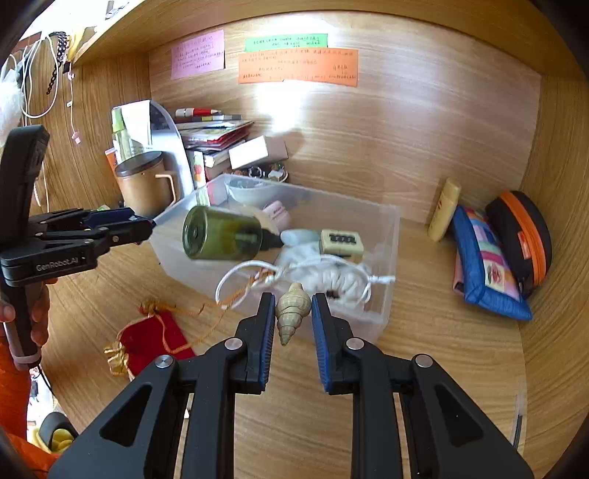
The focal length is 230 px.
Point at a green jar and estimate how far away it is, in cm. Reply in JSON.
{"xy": [221, 232], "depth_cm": 15.1}
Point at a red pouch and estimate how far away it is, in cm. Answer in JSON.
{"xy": [155, 339], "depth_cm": 17.8}
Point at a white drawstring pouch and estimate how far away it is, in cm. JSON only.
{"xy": [331, 275], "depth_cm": 15.9}
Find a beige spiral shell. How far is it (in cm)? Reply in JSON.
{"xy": [292, 310], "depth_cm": 11.3}
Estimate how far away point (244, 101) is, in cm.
34.9
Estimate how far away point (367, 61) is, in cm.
24.0
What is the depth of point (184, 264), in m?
0.211
